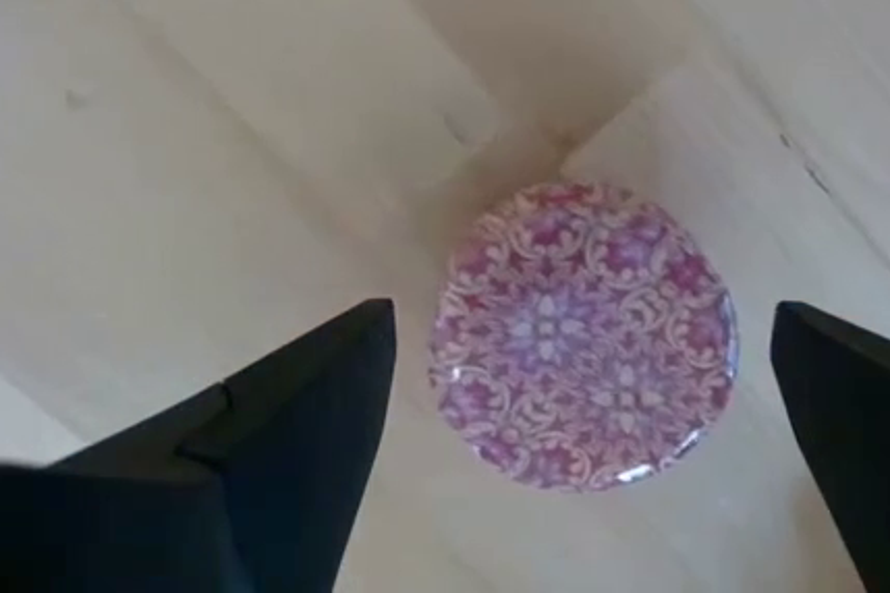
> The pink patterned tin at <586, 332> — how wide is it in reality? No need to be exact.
Around 6 centimetres, I'd say.
